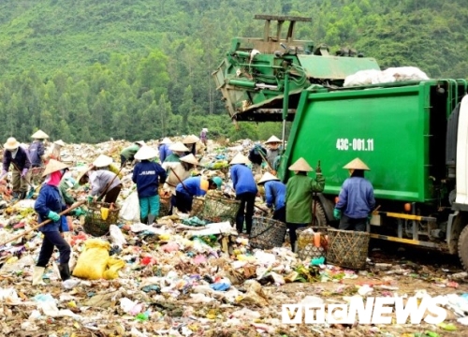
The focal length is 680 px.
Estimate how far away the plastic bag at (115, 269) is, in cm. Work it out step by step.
Opposite edges: (116, 257), (107, 279)
Physical span ≈ 25.6 cm
Span in pixels = sqrt((116 - 107)^2 + (279 - 257)^2) = 24 px
Distance from the camera = focal length * physical span / span in pixels = 680 * 25.6 / 24 = 725.3 cm
